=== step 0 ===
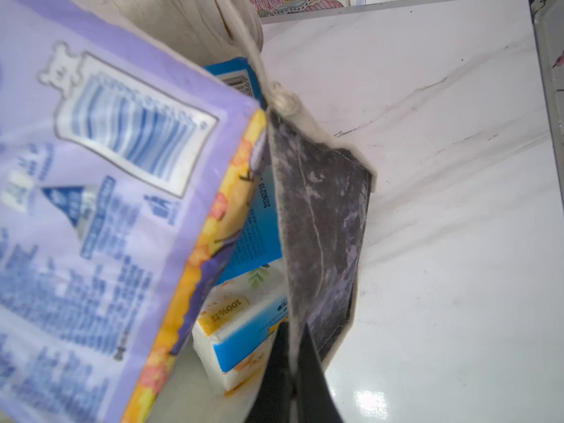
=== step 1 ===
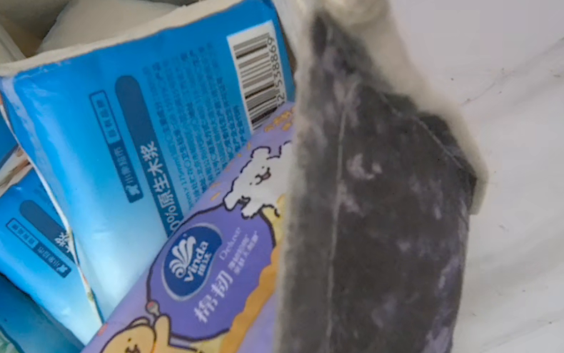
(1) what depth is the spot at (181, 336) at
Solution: I'd estimate 113 millimeters.
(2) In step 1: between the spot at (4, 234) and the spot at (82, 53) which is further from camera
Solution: The more distant is the spot at (4, 234).
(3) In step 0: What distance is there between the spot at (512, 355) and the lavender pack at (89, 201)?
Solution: 437 millimeters
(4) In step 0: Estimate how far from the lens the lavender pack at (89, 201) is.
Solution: 71 millimeters from the camera.
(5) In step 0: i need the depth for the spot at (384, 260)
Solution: Depth: 333 millimeters.
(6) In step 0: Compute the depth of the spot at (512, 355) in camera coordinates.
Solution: I'd say 285 millimeters.
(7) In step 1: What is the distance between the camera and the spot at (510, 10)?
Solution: Estimated at 399 millimeters.
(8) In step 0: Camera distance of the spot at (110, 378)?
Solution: I'd say 83 millimeters.
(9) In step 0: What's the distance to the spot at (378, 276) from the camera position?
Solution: Approximately 332 millimeters.
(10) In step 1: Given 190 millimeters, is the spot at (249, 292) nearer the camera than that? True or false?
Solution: true
